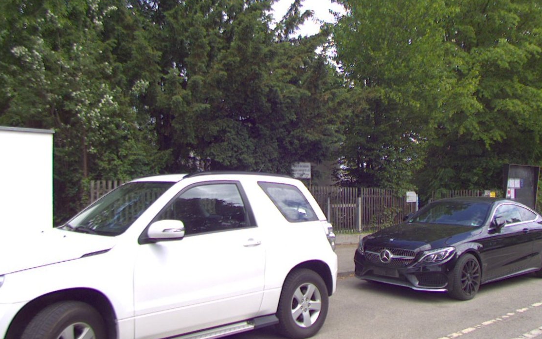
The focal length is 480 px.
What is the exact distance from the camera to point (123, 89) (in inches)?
406

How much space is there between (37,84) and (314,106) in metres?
5.78

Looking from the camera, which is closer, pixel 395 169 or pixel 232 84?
pixel 232 84

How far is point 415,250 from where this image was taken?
675 cm

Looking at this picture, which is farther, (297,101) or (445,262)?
(297,101)

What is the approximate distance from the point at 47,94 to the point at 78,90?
1.19 meters

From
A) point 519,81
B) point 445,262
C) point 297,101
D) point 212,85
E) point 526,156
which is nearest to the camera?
point 445,262

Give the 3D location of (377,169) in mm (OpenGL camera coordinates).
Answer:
(3017, -4, -13754)

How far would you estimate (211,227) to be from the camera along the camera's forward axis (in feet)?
16.2

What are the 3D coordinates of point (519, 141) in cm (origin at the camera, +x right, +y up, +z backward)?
(1064, 114, -2074)

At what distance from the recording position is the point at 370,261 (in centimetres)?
725

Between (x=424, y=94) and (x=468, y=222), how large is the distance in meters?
5.94

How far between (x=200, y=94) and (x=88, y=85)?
216 centimetres

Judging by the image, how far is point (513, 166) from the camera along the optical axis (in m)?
18.2

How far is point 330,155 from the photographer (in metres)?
13.2

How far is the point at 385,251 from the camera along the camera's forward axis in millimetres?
7011

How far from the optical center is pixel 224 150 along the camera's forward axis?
10.1m

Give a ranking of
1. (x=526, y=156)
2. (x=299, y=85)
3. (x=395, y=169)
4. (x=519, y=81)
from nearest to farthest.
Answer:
(x=299, y=85), (x=395, y=169), (x=519, y=81), (x=526, y=156)

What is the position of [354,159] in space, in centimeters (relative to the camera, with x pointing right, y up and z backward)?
(258, 29, -1493)

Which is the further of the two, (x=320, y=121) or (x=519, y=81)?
(x=519, y=81)

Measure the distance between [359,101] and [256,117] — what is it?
291cm

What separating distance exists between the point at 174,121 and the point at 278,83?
90.7 inches

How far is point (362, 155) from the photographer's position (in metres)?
13.0
